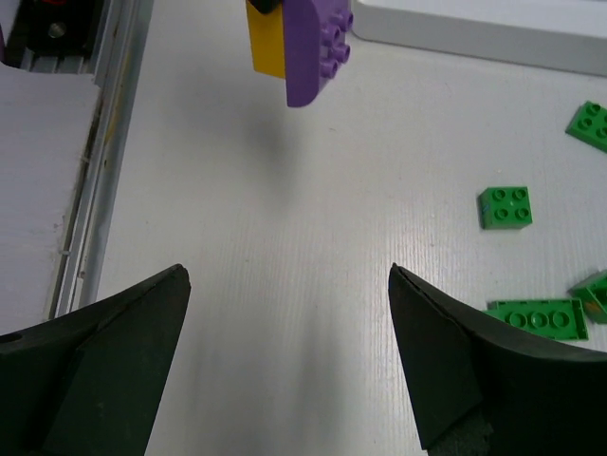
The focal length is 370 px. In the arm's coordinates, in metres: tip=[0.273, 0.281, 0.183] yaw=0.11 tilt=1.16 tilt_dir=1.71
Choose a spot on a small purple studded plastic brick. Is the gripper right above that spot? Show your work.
Small purple studded plastic brick: pixel (317, 24)
Where the gripper would land: (307, 308)
Offset right in the image ≈ 0.013 m
Offset up in the image ≈ 0.105 m
Image right, in the arm's axes = (cos(yaw), sin(yaw)) = (cos(0.11), sin(0.11)) = (0.994, 0.110)
Image up, in the arm's axes = (-sin(yaw), cos(yaw)) = (-0.110, 0.994)
Move = offset right × image right + offset up × image up = 0.013 × (0.994, 0.110) + 0.105 × (-0.110, 0.994) = (0.001, 0.106) m
New position = tip + move = (0.273, 0.281) + (0.001, 0.106) = (0.274, 0.387) m
Distance to move = √(0.001² + 0.106²) = 0.106 m
Lined up (within 0.02 m)? 0.106 ≥ 0.02, so no
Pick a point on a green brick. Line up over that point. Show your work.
Green brick: pixel (553, 318)
Where the gripper would land: (307, 308)
Offset right in the image ≈ 0.189 m
Offset up in the image ≈ -0.010 m
Image right, in the arm's axes = (cos(yaw), sin(yaw)) = (cos(0.11), sin(0.11)) = (0.994, 0.110)
Image up, in the arm's axes = (-sin(yaw), cos(yaw)) = (-0.110, 0.994)
Move = offset right × image right + offset up × image up = 0.189 × (0.994, 0.110) + (-0.010) × (-0.110, 0.994) = (0.189, 0.011) m
New position = tip + move = (0.273, 0.281) + (0.189, 0.011) = (0.462, 0.292) m
Distance to move = √(0.189² + 0.011²) = 0.189 m
Lined up before the move (within 0.02 m)? 0.189 ≥ 0.02, so no
